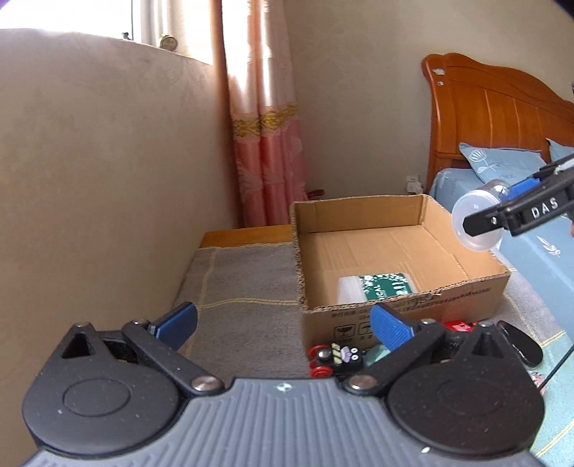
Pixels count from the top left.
### From the camera, how far is the grey woven cloth at x=244, y=287? A rough figure will do. Reply in plain English.
Roughly 37cm from the viewpoint.

### Judge whether the point at x=379, y=315 lies more than 20cm away from the camera. Answer yes or no.
No.

### Let me know the depth of the point at x=263, y=132. A rough figure will do. Reply in plain English.
65cm from the camera.

### Please report the distance between the lens and the point at x=136, y=269. A rough figure will do. Reply in plain English.
It's roughly 27cm from the lens.

### Compare the depth of the small toy car at x=337, y=359 and the green-labelled tub at x=380, y=287. Which is farther? Reply in plain English.
The green-labelled tub is more distant.

